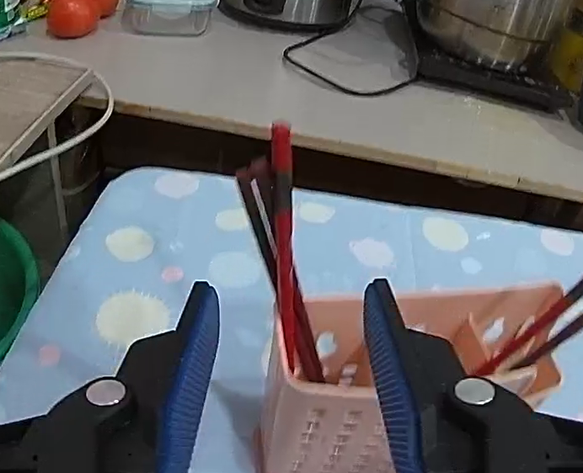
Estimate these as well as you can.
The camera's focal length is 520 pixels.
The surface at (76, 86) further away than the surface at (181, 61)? No.
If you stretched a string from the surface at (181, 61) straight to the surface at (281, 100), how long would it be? 0.169 m.
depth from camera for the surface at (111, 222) 0.504 m.
